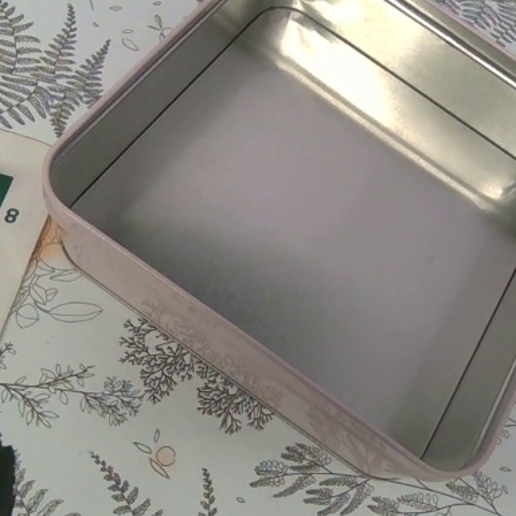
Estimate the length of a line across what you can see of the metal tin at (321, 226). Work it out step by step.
True size: about 19.0 cm
Edges: (221, 371), (462, 24)
Apparent size = sqrt((462 - 221)^2 + (371 - 24)^2) = 422 px
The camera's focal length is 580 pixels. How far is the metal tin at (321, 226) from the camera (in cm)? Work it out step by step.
Distance = focal length * true size / apparent size = 580 * 19.0 / 422 = 26.1 cm
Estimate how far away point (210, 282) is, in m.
0.250
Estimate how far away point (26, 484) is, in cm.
20.8
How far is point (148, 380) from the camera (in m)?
0.230
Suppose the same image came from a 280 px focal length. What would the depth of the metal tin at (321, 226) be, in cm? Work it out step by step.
Distance = focal length * true size / apparent size = 280 * 19.0 / 422 = 12.6 cm
